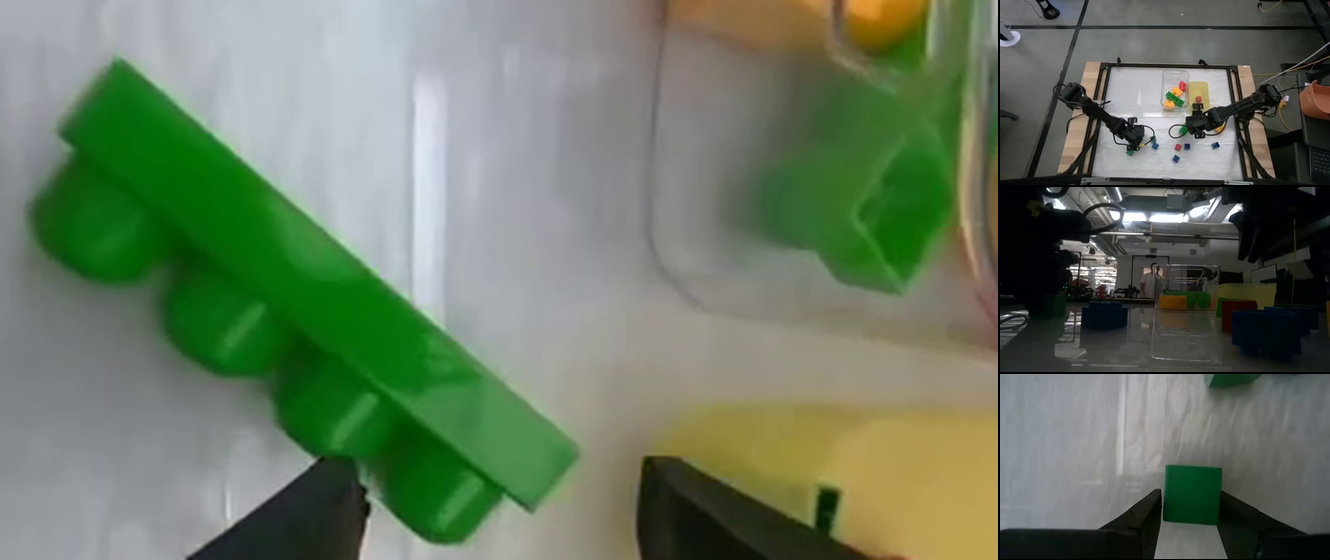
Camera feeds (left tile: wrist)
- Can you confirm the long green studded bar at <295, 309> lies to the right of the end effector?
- no
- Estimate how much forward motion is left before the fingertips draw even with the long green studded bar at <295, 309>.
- around 6.9 cm
